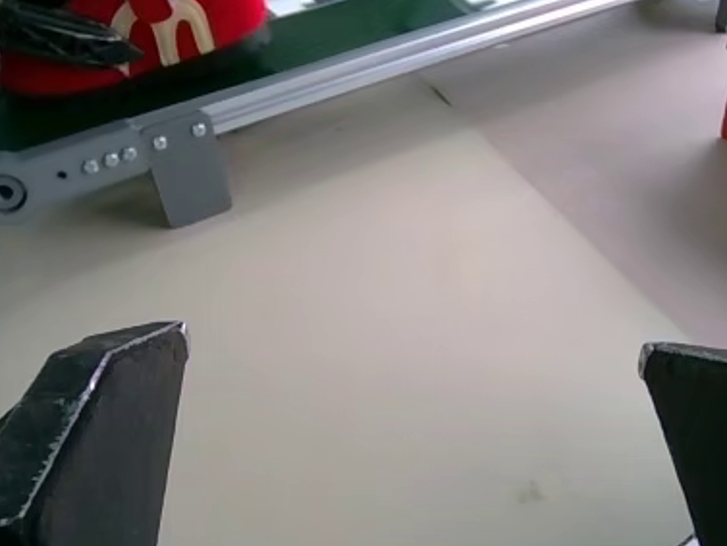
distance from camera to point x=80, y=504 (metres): 0.064
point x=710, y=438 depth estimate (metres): 0.086
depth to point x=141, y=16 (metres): 0.381
